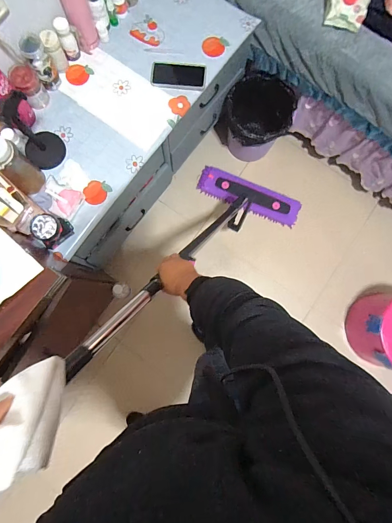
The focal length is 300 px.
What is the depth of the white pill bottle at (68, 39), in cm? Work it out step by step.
Opposite edges: (57, 16), (76, 60)
Actual size across the line of sight ≈ 14.1 cm
Size in the image = sqrt((76 - 57)^2 + (60 - 16)^2) = 48 px
Depth = focal length * actual size / size in the image = 300 * 14.1 / 48 = 88.1 cm
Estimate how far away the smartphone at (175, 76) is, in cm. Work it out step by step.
Opposite edges: (151, 73), (205, 78)
Actual size across the line of sight ≈ 16.8 cm
Size in the image = sqrt((205 - 151)^2 + (78 - 73)^2) = 54 px
Depth = focal length * actual size / size in the image = 300 * 16.8 / 54 = 93.3 cm
